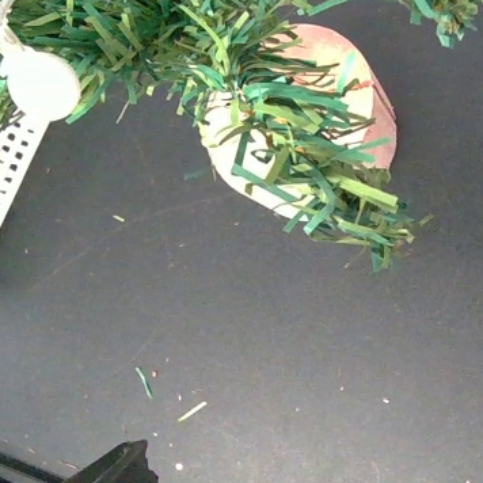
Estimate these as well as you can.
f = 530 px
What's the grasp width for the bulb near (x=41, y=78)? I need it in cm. 1.5
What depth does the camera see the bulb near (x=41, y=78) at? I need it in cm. 12.0
